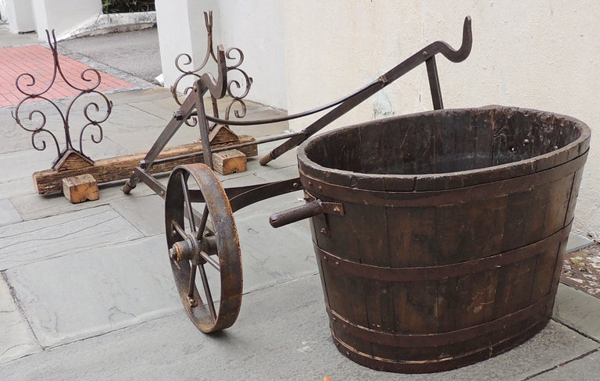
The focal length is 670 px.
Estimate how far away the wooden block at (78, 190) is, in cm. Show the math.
Endpoints: (62, 192), (98, 186)
Physical size ≈ 25.8 cm
Size in pixels = √((98 - 62)² + (192 - 186)²) = 36 px
Depth = focal length × physical size / size in pixels = 670 × 25.8 / 36 = 480.2 cm
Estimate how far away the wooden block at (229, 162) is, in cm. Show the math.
Endpoints: (212, 161), (247, 161)
Physical size ≈ 27.4 cm
Size in pixels = 247 - 212 = 35 px
Depth = focal length × physical size / size in pixels = 670 × 27.4 / 35 = 524.5 cm
